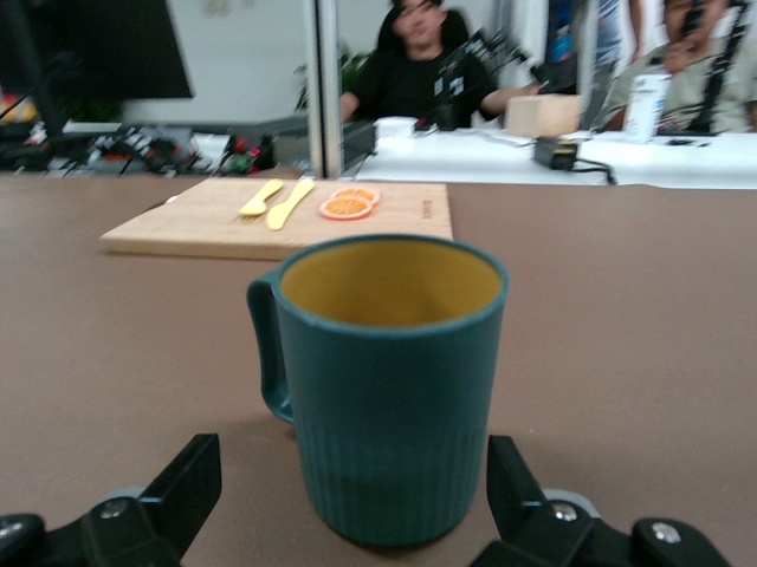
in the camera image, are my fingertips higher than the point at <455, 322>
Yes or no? No
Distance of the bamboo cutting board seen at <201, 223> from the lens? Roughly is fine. 46 centimetres
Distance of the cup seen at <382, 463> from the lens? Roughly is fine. 15 centimetres
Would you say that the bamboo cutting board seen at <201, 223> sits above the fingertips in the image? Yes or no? Yes
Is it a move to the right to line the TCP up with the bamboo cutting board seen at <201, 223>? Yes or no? No
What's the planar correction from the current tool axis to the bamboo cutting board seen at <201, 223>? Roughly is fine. 17 centimetres left and 10 centimetres up
